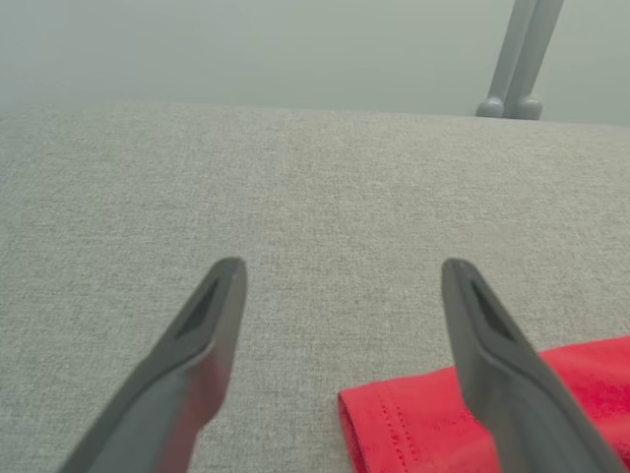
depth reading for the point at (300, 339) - 8.0 inches.
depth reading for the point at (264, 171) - 11.6 inches.
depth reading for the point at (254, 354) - 7.8 inches.
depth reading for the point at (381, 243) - 9.8 inches.
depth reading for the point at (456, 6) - 23.9 inches.
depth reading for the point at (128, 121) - 13.2 inches.
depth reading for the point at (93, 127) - 13.0 inches.
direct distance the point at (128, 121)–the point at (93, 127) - 0.9 inches.
